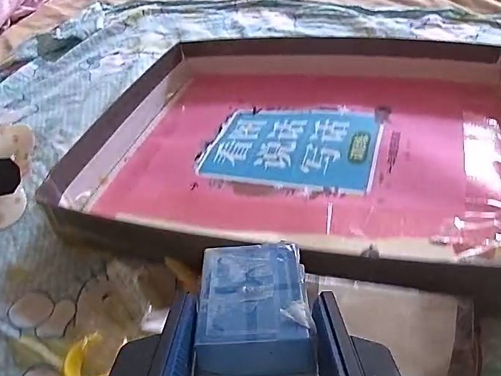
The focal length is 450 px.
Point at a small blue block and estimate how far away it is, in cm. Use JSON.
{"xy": [251, 309], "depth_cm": 11.6}
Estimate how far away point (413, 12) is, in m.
0.457
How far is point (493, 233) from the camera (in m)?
0.232
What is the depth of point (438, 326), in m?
0.177
